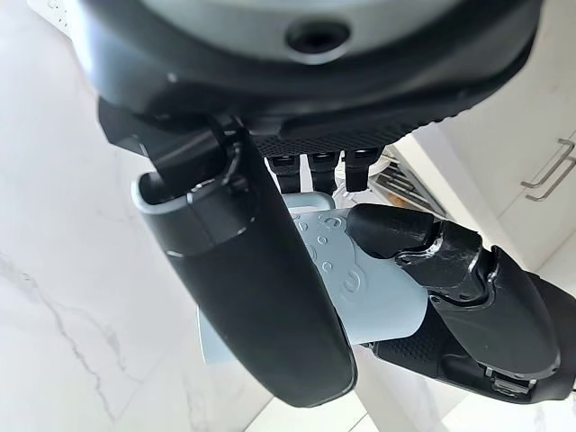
> Give the depth of the point at 501,363 relative to the camera. Tell me briefly.
The depth is 11.9 cm.
> Estimate how far from the lens the point at 260,161 is. Tell me briefly.
6.3 cm from the camera.
> Checking: how far is the point at 260,161 from the point at 287,272? Tell me briefly.
It comes to 3.0 cm.
> How far back from the lens is the point at 257,53? Tell me briefly.
It's 4.4 cm away.
> The point at 547,305 and the point at 287,272: which of them is farther from the lens? Tell me briefly.
It's the point at 547,305.
> Which is nearest the camera out of the point at 286,300 and the point at 548,26? Tell me briefly.
That's the point at 286,300.
